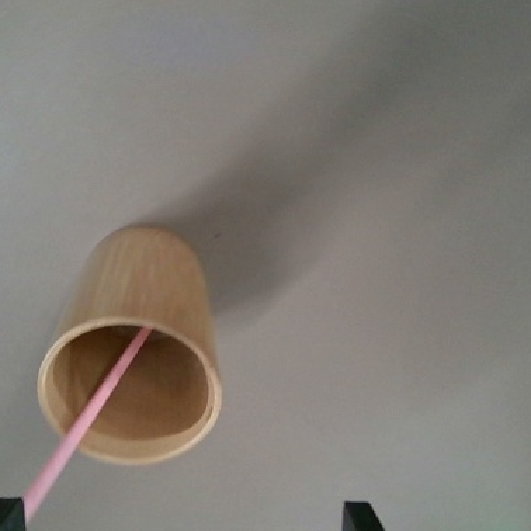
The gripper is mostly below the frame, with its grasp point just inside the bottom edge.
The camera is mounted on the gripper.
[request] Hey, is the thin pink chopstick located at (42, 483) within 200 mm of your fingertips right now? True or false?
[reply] true
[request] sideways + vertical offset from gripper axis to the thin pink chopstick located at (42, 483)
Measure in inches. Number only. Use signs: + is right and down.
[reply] -2.7, 0.8
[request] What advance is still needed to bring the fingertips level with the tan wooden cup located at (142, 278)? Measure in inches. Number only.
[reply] 4.4
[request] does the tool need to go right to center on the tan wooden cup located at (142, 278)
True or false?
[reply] false
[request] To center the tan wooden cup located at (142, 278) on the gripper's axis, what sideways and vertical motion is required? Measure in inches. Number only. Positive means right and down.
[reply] -1.1, -2.6
